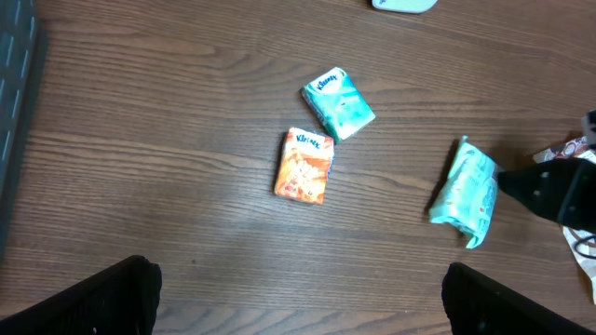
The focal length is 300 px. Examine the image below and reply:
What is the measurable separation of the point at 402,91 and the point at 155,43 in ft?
0.987

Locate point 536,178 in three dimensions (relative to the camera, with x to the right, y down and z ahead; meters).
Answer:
(0.257, 0.010, 0.324)

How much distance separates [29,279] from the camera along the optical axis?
0.277 metres

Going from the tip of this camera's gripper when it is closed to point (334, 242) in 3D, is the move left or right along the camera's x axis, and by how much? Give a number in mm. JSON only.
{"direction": "right", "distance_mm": 41}

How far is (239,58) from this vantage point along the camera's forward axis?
348mm

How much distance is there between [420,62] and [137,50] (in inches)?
13.64

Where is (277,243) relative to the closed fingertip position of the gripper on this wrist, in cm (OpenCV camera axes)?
(-2.3, 4.8, 23.5)

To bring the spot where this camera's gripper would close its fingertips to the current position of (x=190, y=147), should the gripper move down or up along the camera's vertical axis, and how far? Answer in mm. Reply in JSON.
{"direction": "up", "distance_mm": 56}

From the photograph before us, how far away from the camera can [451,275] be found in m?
0.091

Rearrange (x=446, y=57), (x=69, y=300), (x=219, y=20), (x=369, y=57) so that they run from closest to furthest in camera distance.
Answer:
(x=69, y=300), (x=219, y=20), (x=369, y=57), (x=446, y=57)

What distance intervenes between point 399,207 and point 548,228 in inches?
9.15

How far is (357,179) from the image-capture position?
0.361 metres

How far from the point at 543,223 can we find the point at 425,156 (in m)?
0.201

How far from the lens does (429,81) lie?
15.87 inches

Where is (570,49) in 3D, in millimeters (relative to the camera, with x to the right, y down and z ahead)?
(426, -187, 471)

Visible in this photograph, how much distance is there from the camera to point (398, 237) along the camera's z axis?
1.191 feet

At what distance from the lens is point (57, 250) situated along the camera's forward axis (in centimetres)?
28.4

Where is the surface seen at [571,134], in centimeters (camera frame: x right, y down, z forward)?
(40.8, -5.1, 44.9)

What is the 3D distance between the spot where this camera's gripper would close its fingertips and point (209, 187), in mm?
246

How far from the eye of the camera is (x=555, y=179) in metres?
0.306

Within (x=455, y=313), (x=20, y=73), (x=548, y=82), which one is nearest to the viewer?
(x=455, y=313)

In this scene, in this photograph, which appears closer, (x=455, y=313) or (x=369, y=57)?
(x=455, y=313)

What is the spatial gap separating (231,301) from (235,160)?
0.149 meters

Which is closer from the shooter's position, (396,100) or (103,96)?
(103,96)

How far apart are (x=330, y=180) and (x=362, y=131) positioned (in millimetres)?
75

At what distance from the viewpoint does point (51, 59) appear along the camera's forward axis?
0.303 meters

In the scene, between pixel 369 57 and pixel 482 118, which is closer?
pixel 369 57
